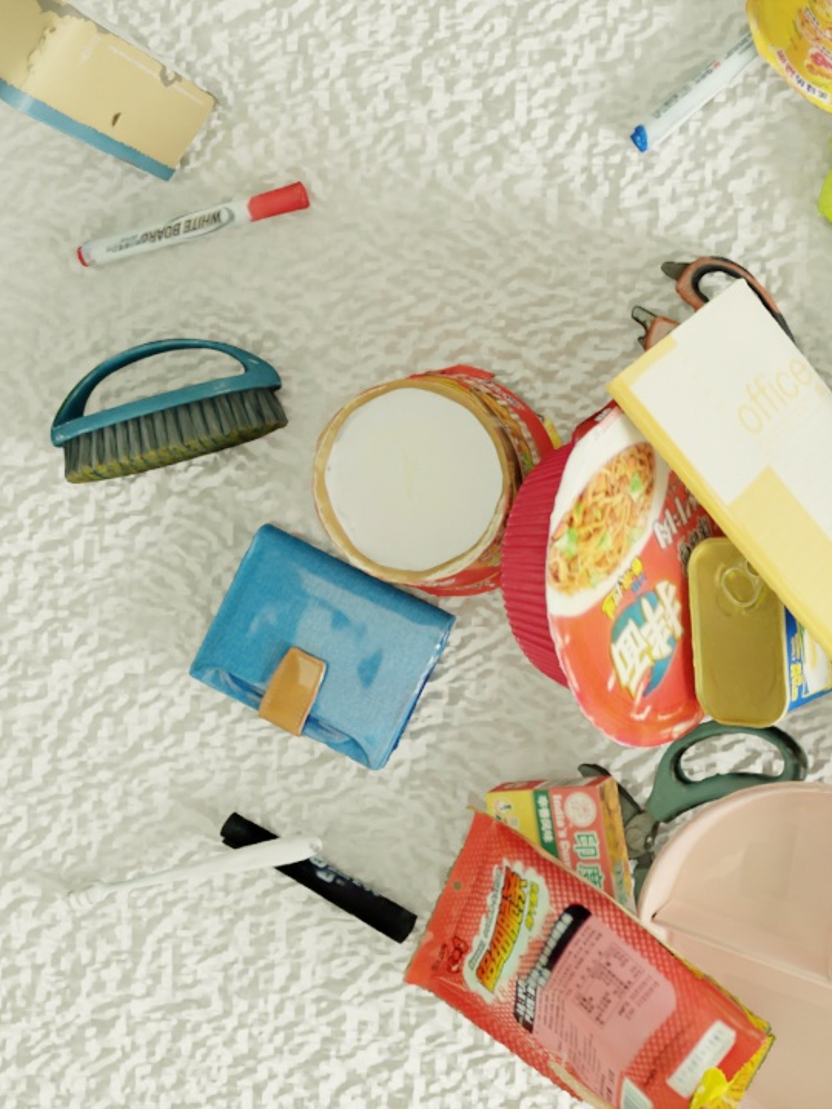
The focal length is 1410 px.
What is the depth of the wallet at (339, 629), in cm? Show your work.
Opposite edges: (222, 599), (420, 697)
True span across the line of sight ≈ 13.2 cm
Span in the image = √((420 - 222)² + (697 - 599)²) = 221 px
Distance = focal length × true span / span in the image = 1410 × 13.2 / 221 = 84.2 cm
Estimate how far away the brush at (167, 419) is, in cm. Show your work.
Opposite edges: (50, 436), (277, 371)
True span across the line of sight ≈ 14.0 cm
Span in the image = √((277 - 50)² + (436 - 371)²) = 236 px
Distance = focal length × true span / span in the image = 1410 × 14.0 / 236 = 83.6 cm
